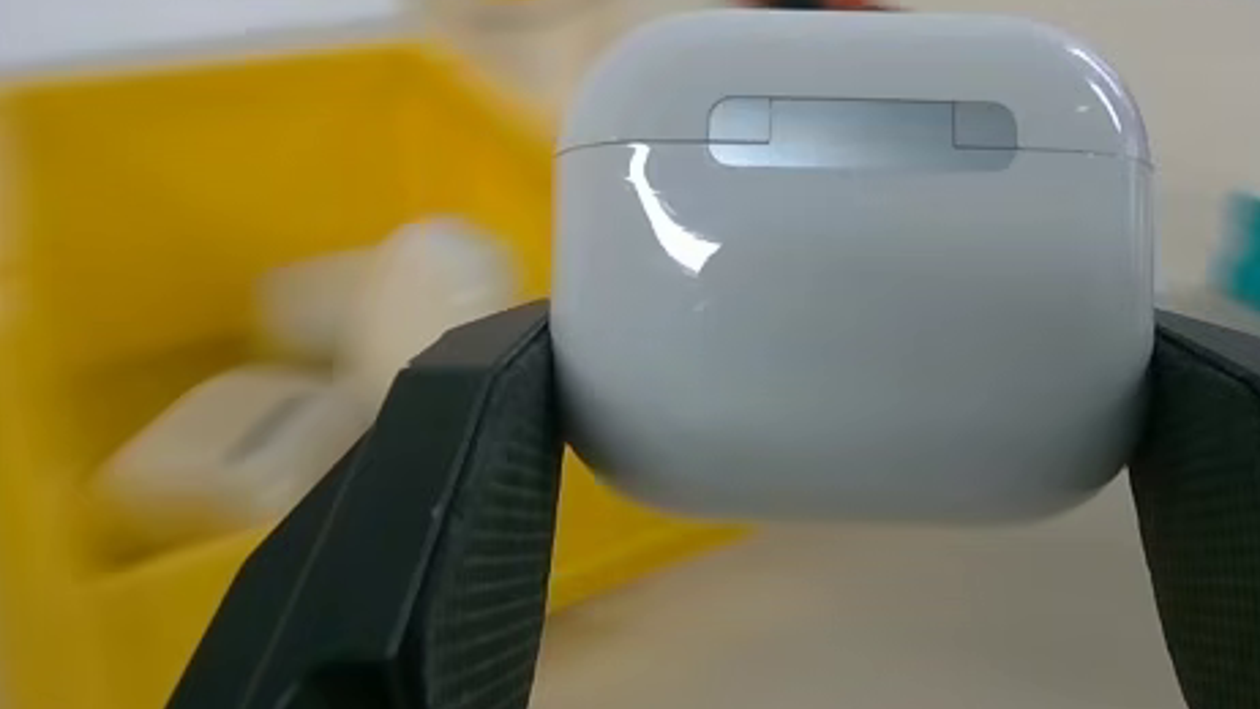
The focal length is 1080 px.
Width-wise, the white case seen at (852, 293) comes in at 2.0 inches.
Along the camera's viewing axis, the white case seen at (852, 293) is 3.5 inches out.
